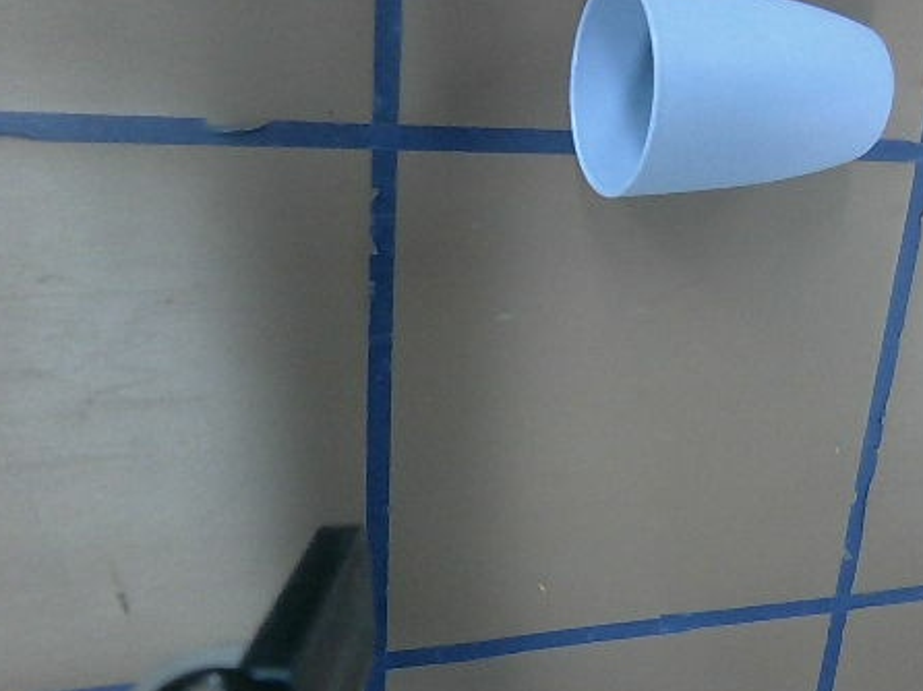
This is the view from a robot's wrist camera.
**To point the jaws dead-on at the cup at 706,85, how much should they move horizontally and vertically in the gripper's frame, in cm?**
Right by 2.4 cm, then up by 7.6 cm

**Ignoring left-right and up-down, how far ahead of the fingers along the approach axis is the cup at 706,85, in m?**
0.184 m

